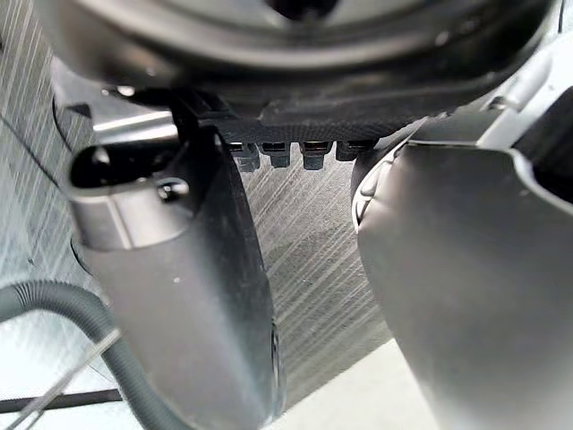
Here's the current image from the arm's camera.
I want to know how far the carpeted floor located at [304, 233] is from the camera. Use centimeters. 67.3 cm, roughly.
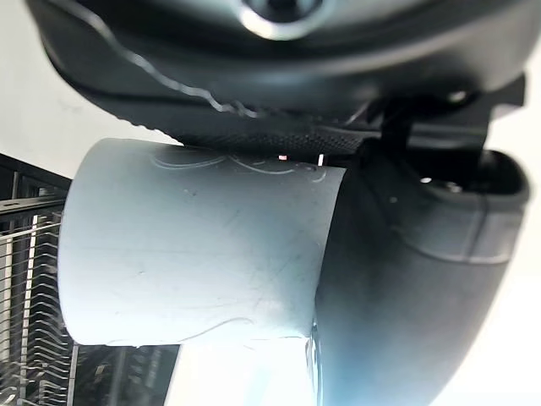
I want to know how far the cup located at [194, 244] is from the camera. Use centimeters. 7.8 cm, roughly.
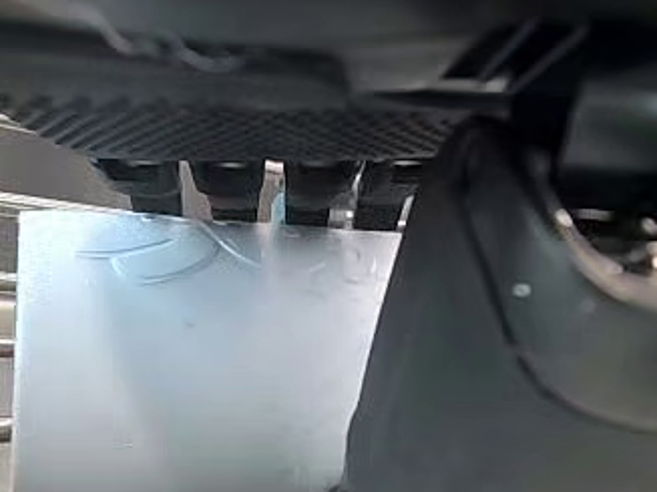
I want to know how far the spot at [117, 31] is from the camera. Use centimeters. 5.4 cm, roughly.
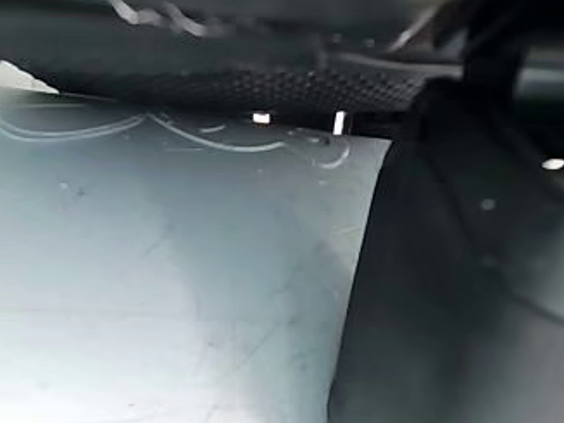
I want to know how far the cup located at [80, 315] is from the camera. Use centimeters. 7.4 cm, roughly.
